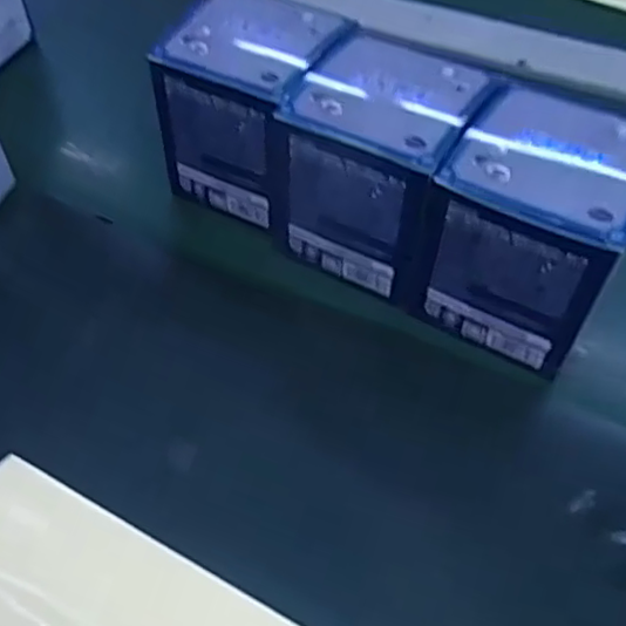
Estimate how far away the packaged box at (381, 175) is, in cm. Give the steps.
Endpoints: (408, 47), (316, 269)
Real size ≈ 12.3 cm
Size in pixels = √((408 − 316)² + (269 − 47)²) = 240 px
Focal length ≈ 730 px
Distance = focal length × real size ÷ size in pixels = 730 × 12.3 ÷ 240 = 37.4 cm
